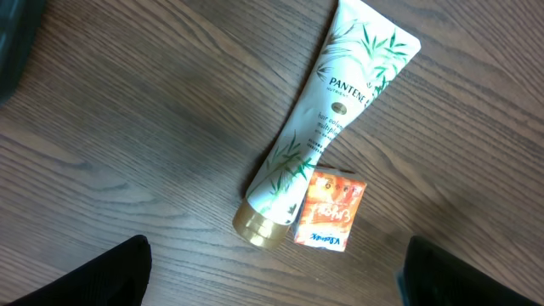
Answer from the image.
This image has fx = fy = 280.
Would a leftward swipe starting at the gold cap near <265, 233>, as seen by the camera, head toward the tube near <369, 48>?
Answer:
No
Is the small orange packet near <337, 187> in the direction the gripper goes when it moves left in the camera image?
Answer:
No
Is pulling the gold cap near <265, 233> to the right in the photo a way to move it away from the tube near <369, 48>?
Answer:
No
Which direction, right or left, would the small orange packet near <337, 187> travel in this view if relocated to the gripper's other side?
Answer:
Left
